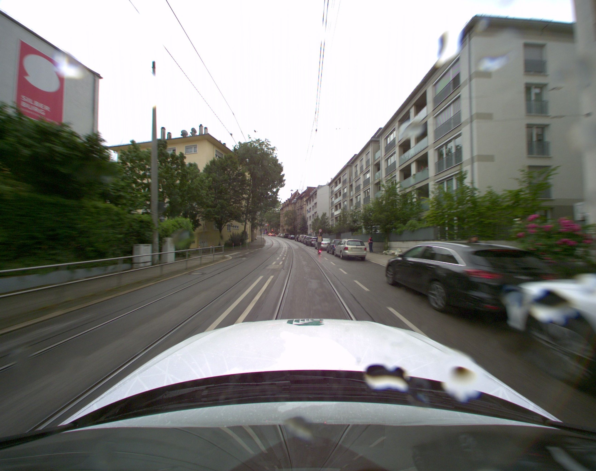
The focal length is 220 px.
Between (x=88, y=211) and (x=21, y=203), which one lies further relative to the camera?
(x=88, y=211)

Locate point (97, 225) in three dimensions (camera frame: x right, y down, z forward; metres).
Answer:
(-7.67, -0.32, 8.36)

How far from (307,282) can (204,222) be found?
29725mm

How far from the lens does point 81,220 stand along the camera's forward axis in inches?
306

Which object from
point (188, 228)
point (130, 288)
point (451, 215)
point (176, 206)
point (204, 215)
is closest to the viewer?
point (130, 288)

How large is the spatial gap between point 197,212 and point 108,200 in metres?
19.5

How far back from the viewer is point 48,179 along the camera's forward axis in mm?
7411

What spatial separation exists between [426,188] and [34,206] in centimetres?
2558

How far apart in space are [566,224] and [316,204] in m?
60.1

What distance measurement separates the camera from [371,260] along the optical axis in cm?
1503

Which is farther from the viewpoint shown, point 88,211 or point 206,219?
point 206,219

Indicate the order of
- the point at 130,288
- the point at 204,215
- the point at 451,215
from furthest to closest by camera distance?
the point at 204,215 > the point at 451,215 > the point at 130,288

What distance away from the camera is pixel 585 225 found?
764cm

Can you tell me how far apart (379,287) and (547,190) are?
16.9 m

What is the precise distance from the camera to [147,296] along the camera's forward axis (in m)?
5.91

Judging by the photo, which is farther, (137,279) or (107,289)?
(137,279)

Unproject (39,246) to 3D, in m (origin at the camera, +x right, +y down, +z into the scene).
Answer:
(-8.02, 0.37, 6.81)

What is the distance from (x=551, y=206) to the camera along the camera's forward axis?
14.8 metres

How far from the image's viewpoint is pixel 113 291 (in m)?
6.20

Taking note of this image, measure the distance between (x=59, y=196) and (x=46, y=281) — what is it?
9.71 ft

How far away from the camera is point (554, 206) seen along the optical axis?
48.6 feet

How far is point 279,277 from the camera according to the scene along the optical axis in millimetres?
8398

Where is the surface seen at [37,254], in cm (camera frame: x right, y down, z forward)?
(-815, 62, 686)
